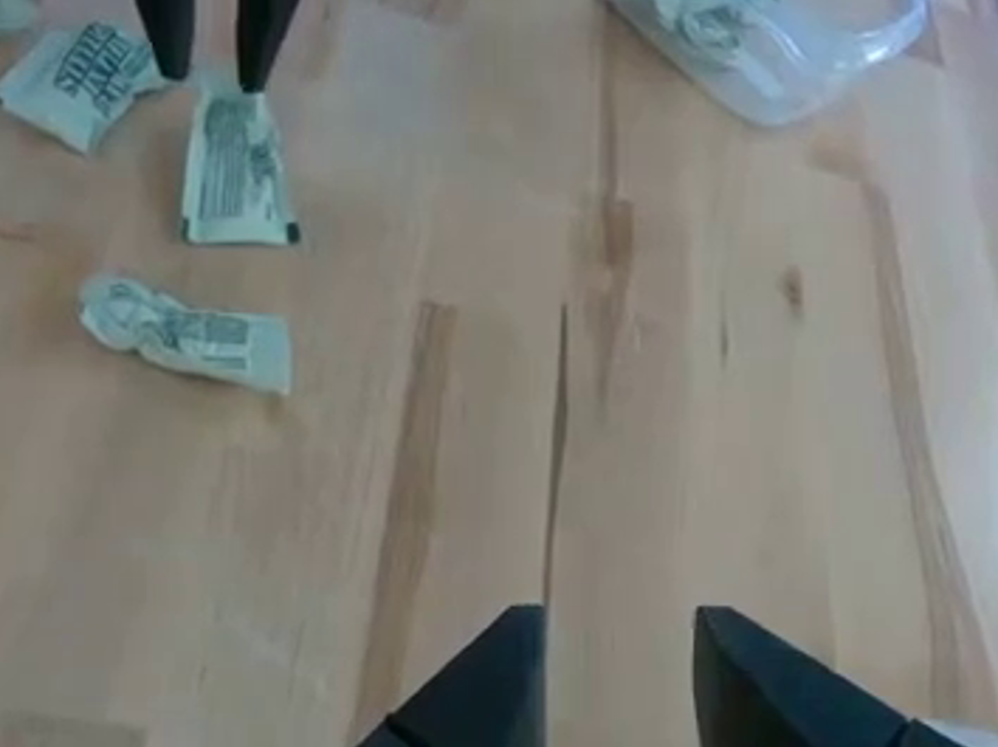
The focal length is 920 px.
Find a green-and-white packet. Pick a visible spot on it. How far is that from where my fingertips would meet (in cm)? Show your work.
Where the fingertips would meet: at (640, 655), depth ≈ 10.9 cm
Green-and-white packet: at (210, 345), depth ≈ 23.7 cm
Ahead = object depth - fingertip depth = 23.7 - 10.9 = 12.8 cm
Right of the fingertips ≈ -9.8 cm
Down from the fingertips ≈ -5.8 cm
Straight-line distance = √(ahead² + right² + down²) = √(12.8² + (-9.8)² + (-5.8)²) = 17.1 cm
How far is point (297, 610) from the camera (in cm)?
22.1
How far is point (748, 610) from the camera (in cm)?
25.8
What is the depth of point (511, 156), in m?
0.31
